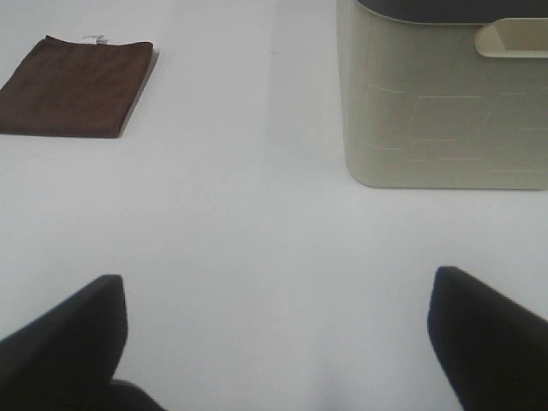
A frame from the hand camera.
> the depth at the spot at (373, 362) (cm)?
32.9 cm
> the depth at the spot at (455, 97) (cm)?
32.6 cm
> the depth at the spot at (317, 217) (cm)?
41.1 cm
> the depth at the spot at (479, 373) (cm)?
9.7 cm
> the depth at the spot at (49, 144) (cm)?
48.3 cm
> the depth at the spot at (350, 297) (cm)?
36.1 cm
